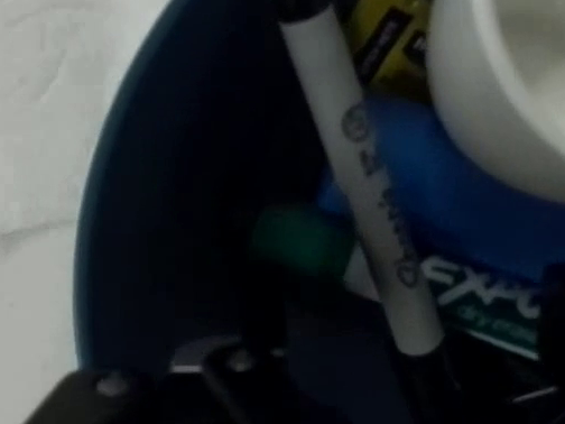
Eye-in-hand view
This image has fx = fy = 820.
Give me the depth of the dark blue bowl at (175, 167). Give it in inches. 6.0
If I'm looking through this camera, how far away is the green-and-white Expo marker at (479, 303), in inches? 6.9
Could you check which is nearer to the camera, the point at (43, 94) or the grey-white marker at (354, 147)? grey-white marker at (354, 147)
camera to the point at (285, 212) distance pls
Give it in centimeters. 17.6
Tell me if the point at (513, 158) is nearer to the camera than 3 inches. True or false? False.
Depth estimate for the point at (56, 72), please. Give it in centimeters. 19.4
